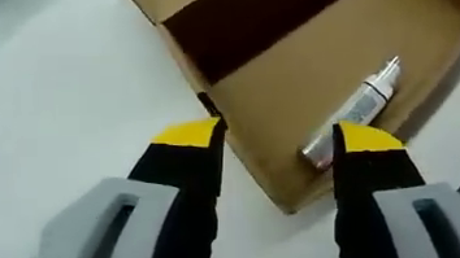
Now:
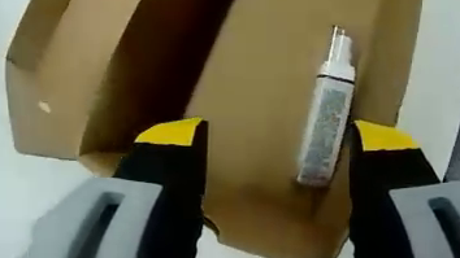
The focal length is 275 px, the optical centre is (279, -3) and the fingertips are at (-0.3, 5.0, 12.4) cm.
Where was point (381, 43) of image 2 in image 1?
[421, 86]
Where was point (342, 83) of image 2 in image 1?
[379, 96]
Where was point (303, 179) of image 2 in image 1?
[309, 153]
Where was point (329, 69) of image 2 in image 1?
[376, 82]
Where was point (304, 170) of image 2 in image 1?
[314, 146]
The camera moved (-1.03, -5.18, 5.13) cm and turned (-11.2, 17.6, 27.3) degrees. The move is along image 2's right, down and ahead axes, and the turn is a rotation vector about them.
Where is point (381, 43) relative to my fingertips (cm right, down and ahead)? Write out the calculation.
Same point in image 1: (421, 86)
Lens distortion: noticeable, but triangulation still works here
With the camera's turn undone = (421, 86) rotated by (11.2, -17.6, -27.3) degrees = (336, -22)
Disparity in y = -22 - 43 = -65 px
Pixels from centre = -22 - (-3) = -19 px
Depth = (focal length * move down - pixels from centre * move ahead) / disparity = (275 * (-5.18) - (-19) * 5.13) / (-65) = (-1424.5 - (-97.47)) / (-65) = -1327.03 / (-65) = 20.4 cm
Right of the camera: about 8.0 cm
Down from the camera: about 3.6 cm
Offset = (right, down, depth) - fingertips = (8.0, 3.6, 20.4) - (-0.3, 5.0, 12.4) = (8.3, -1.4, 8.0) cm
Would closing now pinch that exact spot? no
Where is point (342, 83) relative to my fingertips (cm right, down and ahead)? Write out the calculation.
Same point in image 1: (379, 96)
Lens distortion: noticeable, but triangulation still works here
With the camera's turn undone = (379, 96) rotated by (11.2, -17.6, -27.3) degrees = (309, 4)
Disparity in y = 4 - 83 = -79 px
Pixels from centre = 4 - (-3) = 7 px
Depth = (focal length * move down - pixels from centre * move ahead) / disparity = (275 * (-5.18) - 7 * 5.13) / (-79) = (-1424.5 - 35.91) / (-79) = -1460.41 / (-79) = 18.5 cm
Right of the camera: about 4.5 cm
Down from the camera: about 6.1 cm
Offset = (right, down, depth) - fingertips = (4.5, 6.1, 18.5) - (-0.3, 5.0, 12.4) = (4.8, 1.1, 6.1) cm
Would closing now pinch that exact spot? no
